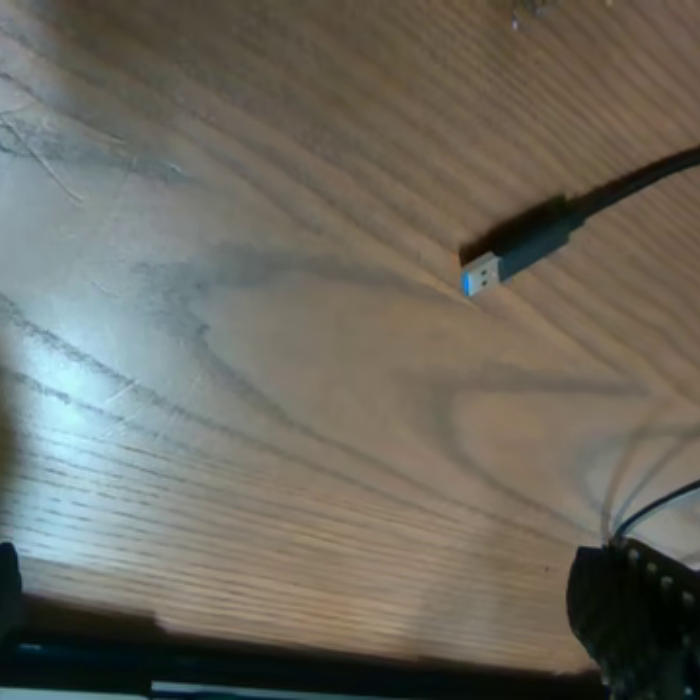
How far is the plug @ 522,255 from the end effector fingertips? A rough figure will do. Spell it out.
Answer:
sixteen centimetres
